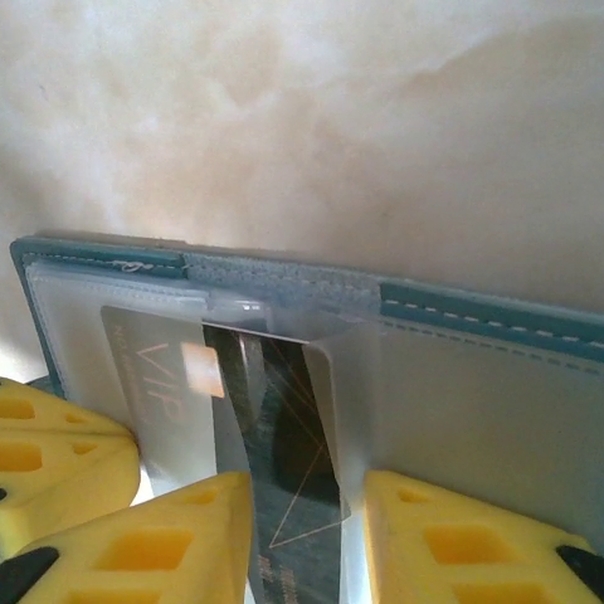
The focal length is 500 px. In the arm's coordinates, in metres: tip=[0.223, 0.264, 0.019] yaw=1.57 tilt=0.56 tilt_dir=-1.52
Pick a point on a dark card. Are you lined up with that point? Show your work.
Dark card: pixel (279, 415)
Where the gripper would land: (308, 493)
Gap right in the picture ≈ -0.006 m
Gap up in the picture ≈ 0.016 m
Picture right, in the arm's axes = (cos(yaw), sin(yaw)) = (cos(1.57), sin(1.57)) = (0.001, 1.000)
Picture up, in the arm's axes = (-sin(yaw), cos(yaw)) = (-1.000, 0.001)
Move = gap right · picture right + gap up · picture up = -0.006 · (0.001, 1.000) + 0.016 · (-1.000, 0.001) = (-0.016, -0.006) m
New position = tip + move = (0.223, 0.264) + (-0.016, -0.006) = (0.207, 0.258) m
Length of the move = √((-0.016)² + (-0.006)²) = 0.017 m
Lined up (within 0.02 m)? 0.017 < 0.02, so yes
